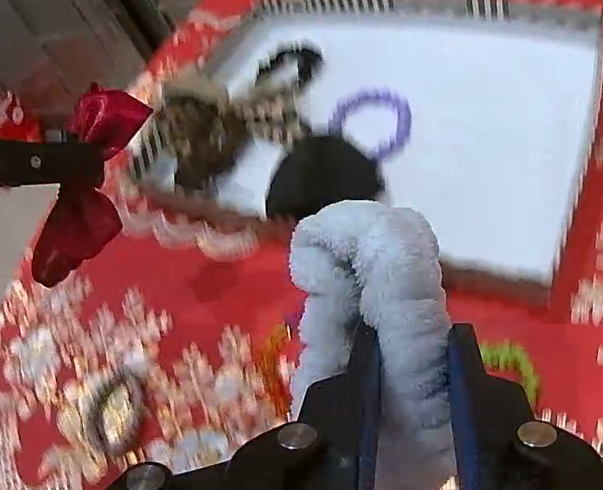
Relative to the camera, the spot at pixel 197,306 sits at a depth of 13 inches.
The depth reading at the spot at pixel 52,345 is 15 inches.
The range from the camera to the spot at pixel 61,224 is 9 inches.
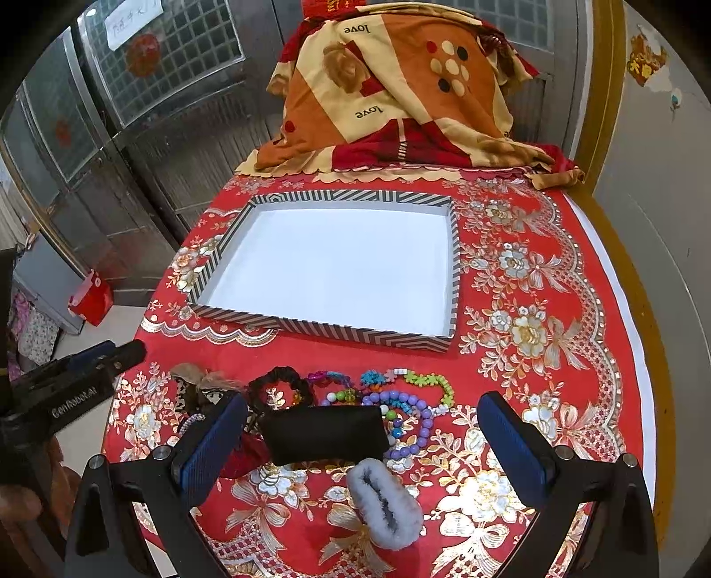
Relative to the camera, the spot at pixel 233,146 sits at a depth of 29 inches.
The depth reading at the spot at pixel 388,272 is 13 inches.
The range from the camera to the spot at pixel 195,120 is 25 inches.
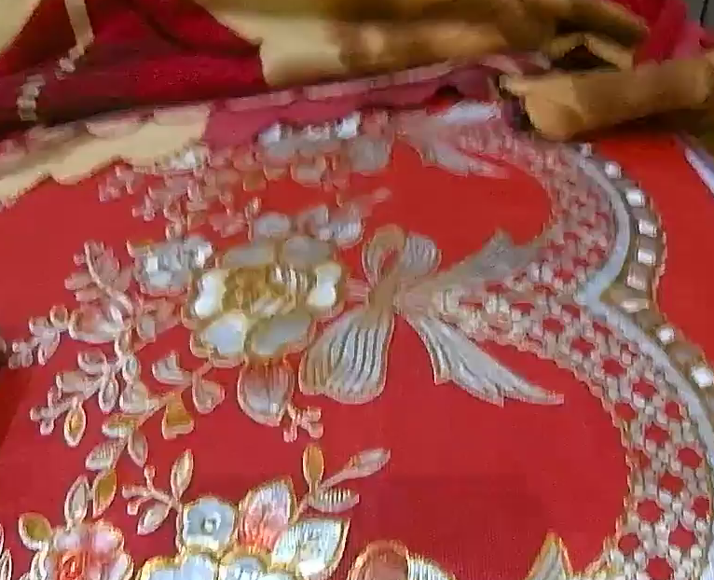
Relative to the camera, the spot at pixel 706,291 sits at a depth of 7 inches.
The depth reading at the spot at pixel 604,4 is 10 inches.
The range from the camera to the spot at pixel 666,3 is 11 inches.
